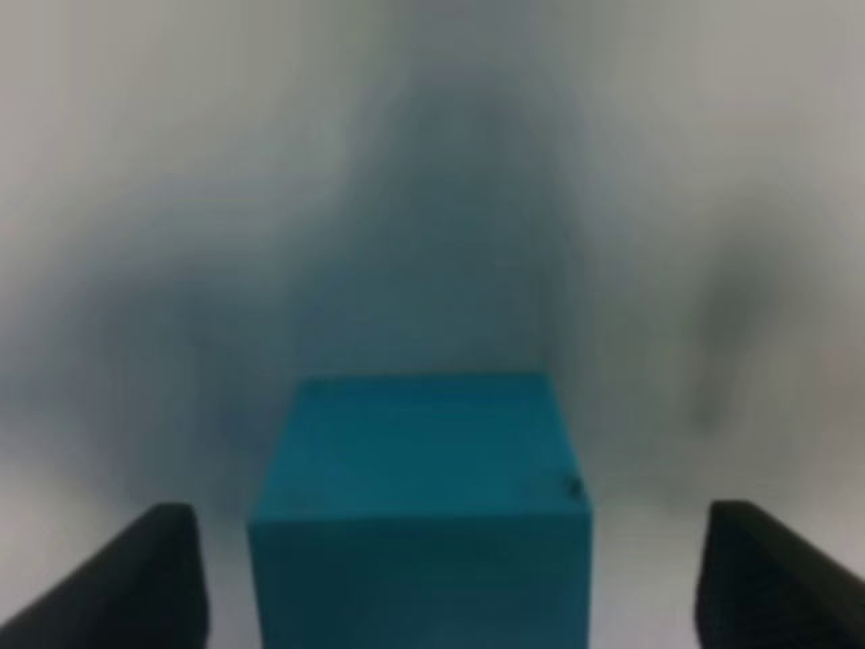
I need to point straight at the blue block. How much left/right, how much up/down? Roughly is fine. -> Left by 6 millimeters, then up by 16 millimeters.
